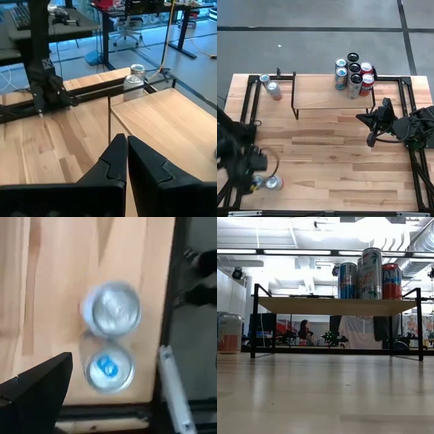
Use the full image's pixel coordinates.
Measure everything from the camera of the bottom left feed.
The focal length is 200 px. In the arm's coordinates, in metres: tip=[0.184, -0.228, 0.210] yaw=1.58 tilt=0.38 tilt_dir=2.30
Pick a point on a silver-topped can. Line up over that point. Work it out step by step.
Silver-topped can: pixel (111, 309)
Going straight down, the gripper lands at: (105, 336)
Error right in the image: about 0.006 m
Error up in the image: about 0.028 m
Image right, in the arm's axes = (cos(yaw), sin(yaw)) = (cos(1.58), sin(1.58)) = (-0.009, 1.000)
Image up, in the arm's axes = (-sin(yaw), cos(yaw)) = (-1.000, -0.009)
Move = error right * image right + error up * image up = 0.006 * (-0.009, 1.000) + 0.028 * (-1.000, -0.009) = (-0.028, 0.006) m
Goal = tip + move = (0.184, -0.228) + (-0.028, 0.006) = (0.156, -0.222) m
Distance to move = sqrt((-0.028)^2 + 0.006^2) = 0.029 m
Lined up before moving (within 0.02 m)? 0.029 >= 0.02, so no
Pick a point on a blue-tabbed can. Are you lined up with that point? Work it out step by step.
Blue-tabbed can: pixel (108, 369)
Going straight down, the gripper lands at: (105, 336)
Error right in the image: about 0.001 m
Error up in the image: about -0.032 m
Image right, in the arm's axes = (cos(yaw), sin(yaw)) = (cos(1.58), sin(1.58)) = (-0.009, 1.000)
Image up, in the arm's axes = (-sin(yaw), cos(yaw)) = (-1.000, -0.009)
Move = error right * image right + error up * image up = 0.001 * (-0.009, 1.000) + (-0.032) * (-1.000, -0.009) = (0.032, 0.001) m
Goal = tip + move = (0.184, -0.228) + (0.032, 0.001) = (0.216, -0.227) m
Distance to move = sqrt(0.032^2 + 0.001^2) = 0.032 m
Lined up (within 0.02 m)? 0.032 >= 0.02, so no
